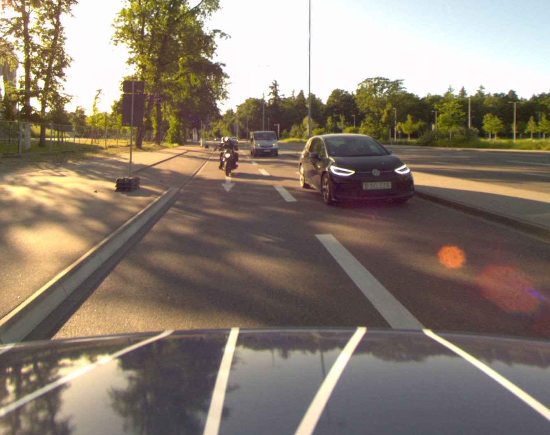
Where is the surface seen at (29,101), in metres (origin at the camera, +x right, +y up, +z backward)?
(-18.81, 8.55, -25.68)

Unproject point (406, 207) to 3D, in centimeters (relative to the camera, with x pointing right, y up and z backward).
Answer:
(285, 27, -876)

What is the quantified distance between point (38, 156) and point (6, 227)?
18650mm

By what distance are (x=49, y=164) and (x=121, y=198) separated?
996 cm

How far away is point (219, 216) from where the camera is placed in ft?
26.5

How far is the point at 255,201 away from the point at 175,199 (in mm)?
2366

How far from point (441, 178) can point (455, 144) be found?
3214cm

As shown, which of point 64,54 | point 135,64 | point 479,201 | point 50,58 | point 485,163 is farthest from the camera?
point 135,64

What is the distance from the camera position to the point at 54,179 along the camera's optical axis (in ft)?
39.9

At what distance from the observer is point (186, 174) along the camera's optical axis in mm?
16762

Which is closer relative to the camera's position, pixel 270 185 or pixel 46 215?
pixel 46 215

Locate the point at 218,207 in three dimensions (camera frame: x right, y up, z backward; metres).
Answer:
(-1.40, 0.25, -9.17)

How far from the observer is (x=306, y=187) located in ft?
34.2

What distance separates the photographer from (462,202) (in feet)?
27.9

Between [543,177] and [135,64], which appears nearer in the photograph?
[543,177]

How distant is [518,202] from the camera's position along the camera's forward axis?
8.52 m

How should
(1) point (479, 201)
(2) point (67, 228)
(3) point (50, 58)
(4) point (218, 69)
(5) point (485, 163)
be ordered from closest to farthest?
1. (2) point (67, 228)
2. (1) point (479, 201)
3. (5) point (485, 163)
4. (3) point (50, 58)
5. (4) point (218, 69)

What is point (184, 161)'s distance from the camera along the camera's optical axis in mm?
23538

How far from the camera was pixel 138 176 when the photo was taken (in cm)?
1485

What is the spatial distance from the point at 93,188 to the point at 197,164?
11633 millimetres

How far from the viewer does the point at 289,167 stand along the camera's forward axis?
19008 mm

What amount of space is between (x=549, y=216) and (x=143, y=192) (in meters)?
8.97

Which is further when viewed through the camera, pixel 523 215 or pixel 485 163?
pixel 485 163
